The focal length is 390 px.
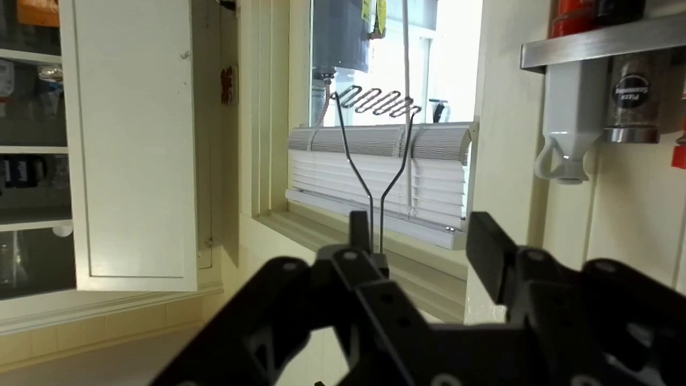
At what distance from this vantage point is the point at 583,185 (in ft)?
1.45

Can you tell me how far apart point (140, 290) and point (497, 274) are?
1.47m

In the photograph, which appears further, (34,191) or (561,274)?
(34,191)

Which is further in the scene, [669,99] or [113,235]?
[113,235]

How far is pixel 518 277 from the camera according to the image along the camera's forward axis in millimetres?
120

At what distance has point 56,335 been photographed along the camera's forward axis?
1.61 m

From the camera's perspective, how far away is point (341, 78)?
5.375ft

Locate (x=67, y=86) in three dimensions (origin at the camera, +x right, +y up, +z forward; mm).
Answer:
(-859, 334, 1211)

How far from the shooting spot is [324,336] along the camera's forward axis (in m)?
0.97

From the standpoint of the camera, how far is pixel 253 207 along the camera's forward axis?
4.289 ft

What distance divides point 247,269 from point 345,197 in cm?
59.1

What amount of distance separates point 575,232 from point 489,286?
37.5cm

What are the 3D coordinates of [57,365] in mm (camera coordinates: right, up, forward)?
(-1149, -680, 1563)

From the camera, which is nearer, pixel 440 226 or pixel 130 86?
pixel 440 226

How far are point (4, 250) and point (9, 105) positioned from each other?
0.48m

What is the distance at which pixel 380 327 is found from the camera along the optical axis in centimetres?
8.6

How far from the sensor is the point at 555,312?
0.09 m

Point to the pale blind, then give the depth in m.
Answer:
(322,172), 1.086 m

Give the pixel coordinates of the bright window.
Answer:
(455, 59)
